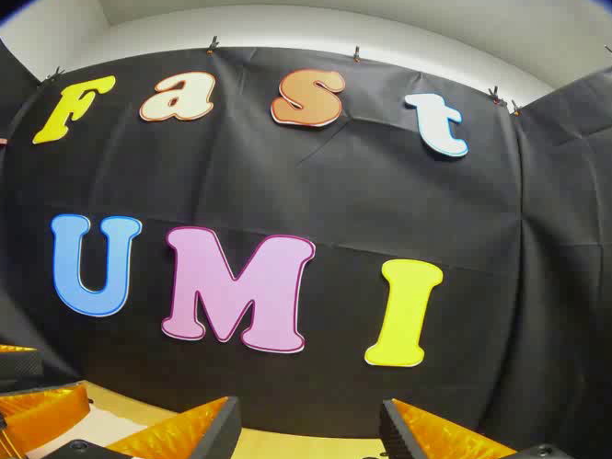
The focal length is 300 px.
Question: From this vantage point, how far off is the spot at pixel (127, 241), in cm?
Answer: Roughly 72.0 cm from the viewpoint.

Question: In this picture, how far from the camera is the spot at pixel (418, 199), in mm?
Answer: About 792 mm.

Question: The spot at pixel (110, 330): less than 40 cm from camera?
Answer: nope

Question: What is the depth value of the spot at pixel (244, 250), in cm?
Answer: That's 72.0 cm.

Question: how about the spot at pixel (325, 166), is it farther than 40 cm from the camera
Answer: yep

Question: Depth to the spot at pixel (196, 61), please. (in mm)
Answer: About 1004 mm.

